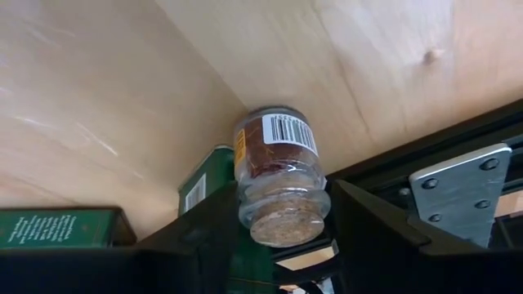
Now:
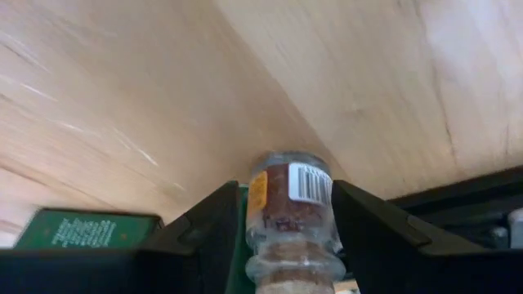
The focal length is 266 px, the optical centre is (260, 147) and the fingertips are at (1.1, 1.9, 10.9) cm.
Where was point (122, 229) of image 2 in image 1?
[84, 223]
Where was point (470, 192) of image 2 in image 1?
[383, 162]
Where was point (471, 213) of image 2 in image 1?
[385, 179]
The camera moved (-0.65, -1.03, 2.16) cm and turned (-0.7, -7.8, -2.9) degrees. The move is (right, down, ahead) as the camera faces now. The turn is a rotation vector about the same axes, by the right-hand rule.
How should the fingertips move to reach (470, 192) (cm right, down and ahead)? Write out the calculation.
In image 1: (383, 162)
Lens distortion: small
Without the rotation = (383, 162) rotated by (0.7, 7.8, 2.9) degrees = (429, 167)
Shift in x = 429 - 470 = -41 px
Pixels from centre = 429 - 260 = 169 px
Depth = (focal length * move right - pixels from centre * move ahead) / shift = (266 * (-0.65) - 169 * 2.16) / (-41) = (-172.9 - 365.04) / (-41) = -537.94 / (-41) = 13.1 cm
Right of the camera ≈ 10.5 cm
Down from the camera ≈ 2.3 cm
Offset = (right, down, depth) - fingertips = (10.5, 2.3, 13.1) - (1.1, 1.9, 10.9) = (9.4, 0.4, 2.2) cm
If I closed now, would that point be between the fingertips? no
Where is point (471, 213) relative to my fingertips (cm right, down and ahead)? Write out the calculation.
In image 1: (385, 179)
Lens distortion: small
Without the rotation = (385, 179) rotated by (0.7, 7.8, 2.9) degrees = (430, 186)
Shift in x = 430 - 471 = -41 px
Pixels from centre = 430 - 260 = 170 px
Depth = (focal length * move right - pixels from centre * move ahead) / shift = (266 * (-0.65) - 170 * 2.16) / (-41) = (-172.9 - 367.2) / (-41) = -540.1 / (-41) = 13.2 cm
Right of the camera = (x - centre x) * depth / focal length = (471 - 260) * 13.2 / 266 = 10.5 cm
Down from the camera = (y - centre y) * depth / focal length = (213 - 147) * 13.2 / 266 = 3.3 cm
Offset = (right, down, depth) - fingertips = (10.5, 3.3, 13.2) - (1.1, 1.9, 10.9) = (9.4, 1.4, 2.3) cm
If I closed now, would that point be between the fingertips? no
